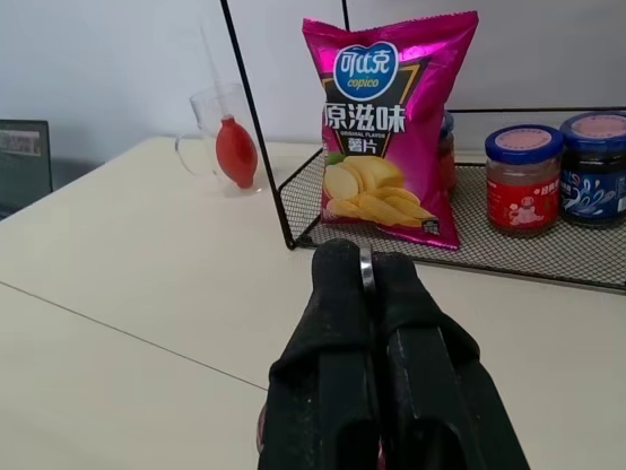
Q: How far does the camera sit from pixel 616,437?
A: It's 22.4 cm away.
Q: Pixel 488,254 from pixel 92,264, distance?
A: roughly 40.1 cm
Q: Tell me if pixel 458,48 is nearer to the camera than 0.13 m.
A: no
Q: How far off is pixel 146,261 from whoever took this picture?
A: It's 46.5 cm away.
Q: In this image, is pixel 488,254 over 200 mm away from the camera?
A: yes
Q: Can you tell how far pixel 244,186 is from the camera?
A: Close to 55.5 cm.
